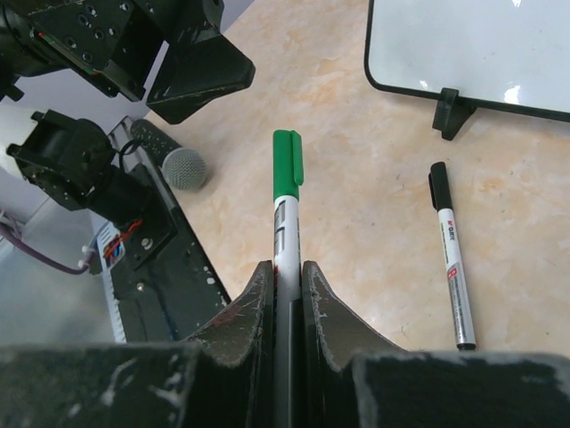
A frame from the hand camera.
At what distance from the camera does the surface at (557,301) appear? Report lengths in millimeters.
Approximately 205 mm.
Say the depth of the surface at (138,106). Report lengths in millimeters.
741 mm, roughly.
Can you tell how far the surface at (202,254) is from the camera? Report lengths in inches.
Around 16.2 in.
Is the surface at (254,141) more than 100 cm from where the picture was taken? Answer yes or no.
No
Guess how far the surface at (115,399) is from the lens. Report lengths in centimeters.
That's 3.1 cm.
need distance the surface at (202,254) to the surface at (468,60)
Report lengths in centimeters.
Around 30.3 cm, point to point.
